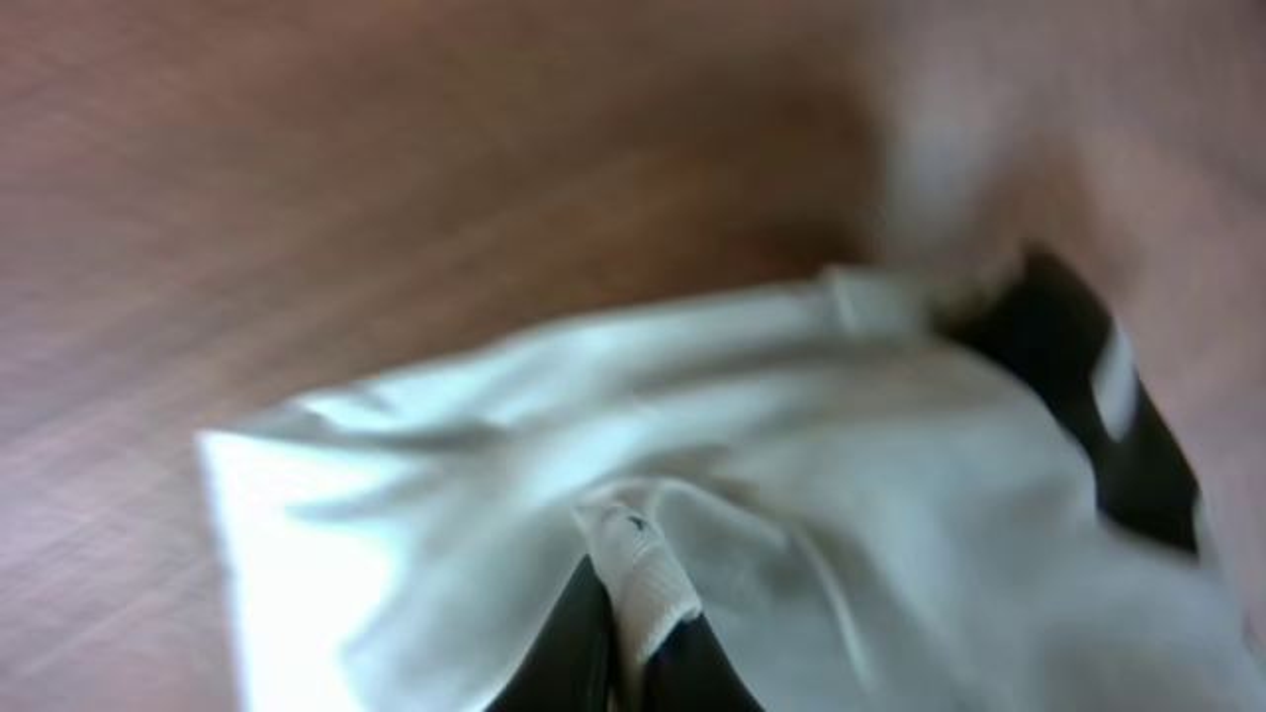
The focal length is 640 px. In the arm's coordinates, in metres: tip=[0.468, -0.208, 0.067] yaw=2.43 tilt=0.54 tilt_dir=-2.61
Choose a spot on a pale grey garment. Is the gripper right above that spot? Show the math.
Pale grey garment: pixel (855, 477)
Going straight down, the gripper lands at: (578, 506)
Offset right in the picture ~ 0.072 m
Offset up in the picture ~ 0.007 m
Picture right, in the arm's axes = (cos(yaw), sin(yaw)) = (cos(2.43), sin(2.43)) = (-0.757, 0.653)
Picture up, in the arm's axes = (-sin(yaw), cos(yaw)) = (-0.653, -0.757)
Move = offset right * picture right + offset up * picture up = 0.072 * (-0.757, 0.653) + 0.007 * (-0.653, -0.757) = (-0.059, 0.042) m
Target = tip + move = (0.468, -0.208) + (-0.059, 0.042) = (0.409, -0.166) m
Length of the move = sqrt((-0.059)**2 + 0.042**2) = 0.072 m
Lined up (within 0.02 m)? 0.072 >= 0.02, so no
